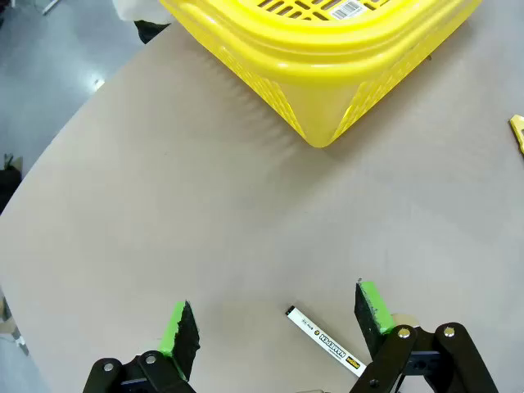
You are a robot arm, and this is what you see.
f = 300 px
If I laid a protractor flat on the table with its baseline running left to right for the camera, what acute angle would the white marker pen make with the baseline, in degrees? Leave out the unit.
41
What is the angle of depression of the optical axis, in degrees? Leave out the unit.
77
